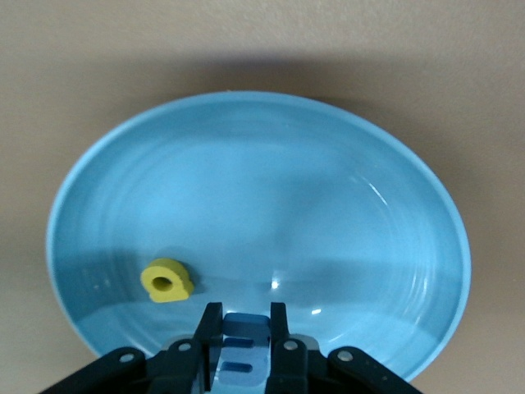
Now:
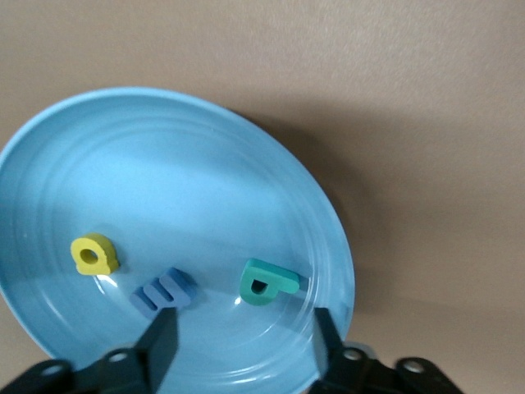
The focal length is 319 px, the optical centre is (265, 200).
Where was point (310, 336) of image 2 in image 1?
[417, 318]
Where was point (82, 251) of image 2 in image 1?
[154, 280]
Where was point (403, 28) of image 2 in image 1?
out of view
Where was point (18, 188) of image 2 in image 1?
[76, 230]
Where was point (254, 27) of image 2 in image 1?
out of view
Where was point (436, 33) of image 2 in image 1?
out of view
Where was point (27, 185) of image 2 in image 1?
[84, 226]
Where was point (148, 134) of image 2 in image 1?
[209, 141]
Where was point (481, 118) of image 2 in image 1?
out of view
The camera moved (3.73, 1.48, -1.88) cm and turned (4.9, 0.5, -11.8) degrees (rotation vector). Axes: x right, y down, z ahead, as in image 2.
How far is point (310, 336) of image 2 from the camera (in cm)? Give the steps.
Match in image 1: (417, 318)
Lens distortion: small
Corrected for the turn = (417, 318) rotated by (-4.9, -0.5, 11.8) degrees = (389, 379)
Shift in x = 389 − 310 = 79 px
Pixels from centre = 389 − 265 = 124 px
Depth = (focal length × move right − pixels from centre × move ahead) ÷ shift = (319 × 3.73 − 124 × (-1.88)) ÷ 79 = (1189.87 − (-233.12)) ÷ 79 = 1422.99 ÷ 79 = 18.0 cm
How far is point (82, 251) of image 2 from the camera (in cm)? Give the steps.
Match in image 1: (154, 280)
Lens distortion: small
Corrected for the turn = (154, 280) rotated by (-4.9, -0.5, 11.8) degrees = (131, 284)
Shift in x = 131 − 82 = 49 px
Pixels from centre = 131 − 265 = -134 px
Depth = (focal length × move right − pixels from centre × move ahead) ÷ shift = (319 × 3.73 − (-134) × (-1.88)) ÷ 49 = (1189.87 − 251.92) ÷ 49 = 937.95 ÷ 49 = 19.1 cm
